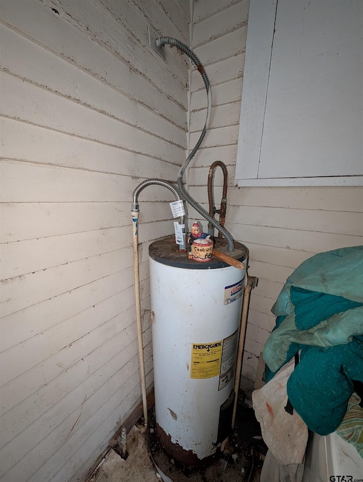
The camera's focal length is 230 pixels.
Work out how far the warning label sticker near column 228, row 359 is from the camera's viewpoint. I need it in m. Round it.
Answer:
1.31 m
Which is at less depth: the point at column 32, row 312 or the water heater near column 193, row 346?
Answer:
the point at column 32, row 312
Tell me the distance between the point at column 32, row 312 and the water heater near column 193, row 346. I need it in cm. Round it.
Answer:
78 cm
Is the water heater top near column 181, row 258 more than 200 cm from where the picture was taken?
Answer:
no
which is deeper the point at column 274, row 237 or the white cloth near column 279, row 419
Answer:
the point at column 274, row 237
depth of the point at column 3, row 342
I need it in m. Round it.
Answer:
0.95 m
